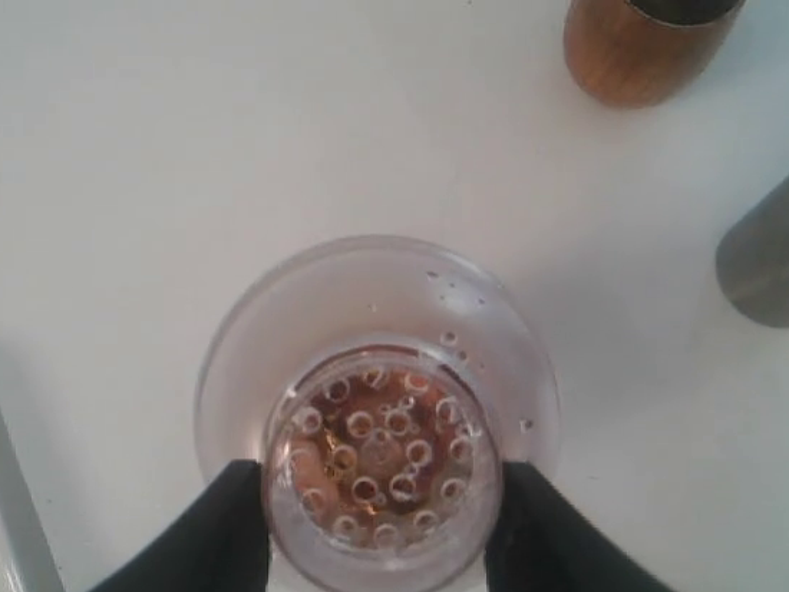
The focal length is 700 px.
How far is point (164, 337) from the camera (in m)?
0.36
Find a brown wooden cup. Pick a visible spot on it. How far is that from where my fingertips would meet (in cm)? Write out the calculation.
Where the fingertips would meet: at (377, 500), depth ≈ 12.0 cm
Brown wooden cup: at (633, 50), depth ≈ 33.8 cm
Forward = object depth − fingertip depth = 33.8 − 12.0 = 21.8 cm
Right of the fingertips ≈ 12.4 cm
Down from the fingertips ≈ -15.6 cm
Straight-line distance = √(forward² + right² + down²) = √(21.8² + 12.4² + (-15.6)²) = 29.5 cm
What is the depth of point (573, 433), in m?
0.35
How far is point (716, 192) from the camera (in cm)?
38.4
